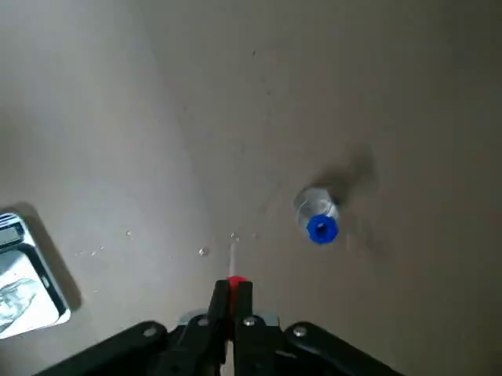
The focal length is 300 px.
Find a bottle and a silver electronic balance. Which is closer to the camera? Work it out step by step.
Bottle: pixel (316, 207), depth ≈ 38.5 cm
Silver electronic balance: pixel (34, 303), depth ≈ 48.8 cm
Compare the depths: 38.5 < 48.8
Closer to the camera: bottle
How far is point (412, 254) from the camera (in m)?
0.469
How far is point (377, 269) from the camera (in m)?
0.479
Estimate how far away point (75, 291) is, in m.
0.518
